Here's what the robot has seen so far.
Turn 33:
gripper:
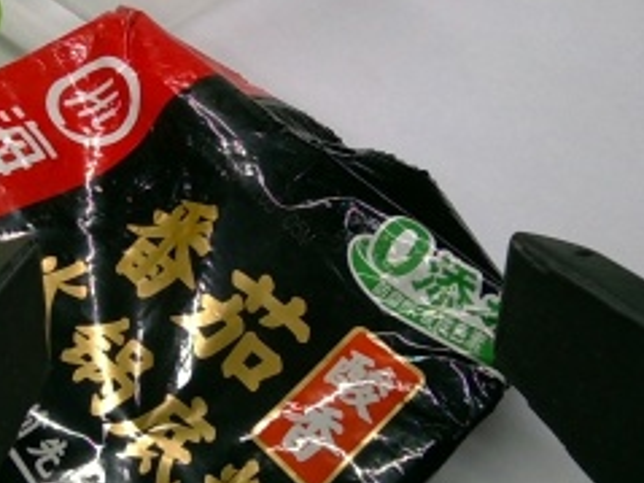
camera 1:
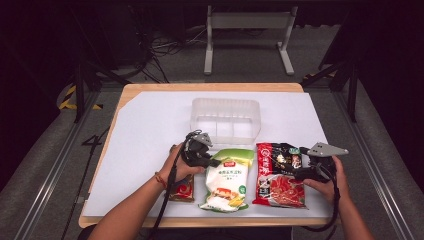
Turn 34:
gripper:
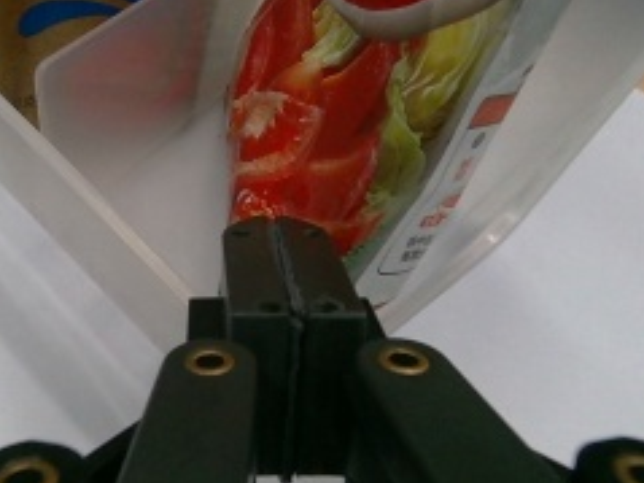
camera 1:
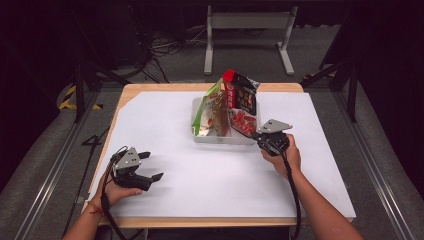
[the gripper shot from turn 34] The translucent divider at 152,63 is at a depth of 15.6 centimetres.
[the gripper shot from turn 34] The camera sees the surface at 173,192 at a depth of 18.4 centimetres.
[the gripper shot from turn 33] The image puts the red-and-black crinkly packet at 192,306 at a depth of 11.8 centimetres.
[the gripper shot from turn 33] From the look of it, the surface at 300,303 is 12.1 centimetres from the camera.
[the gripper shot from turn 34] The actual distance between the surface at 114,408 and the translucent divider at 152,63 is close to 9.3 centimetres.
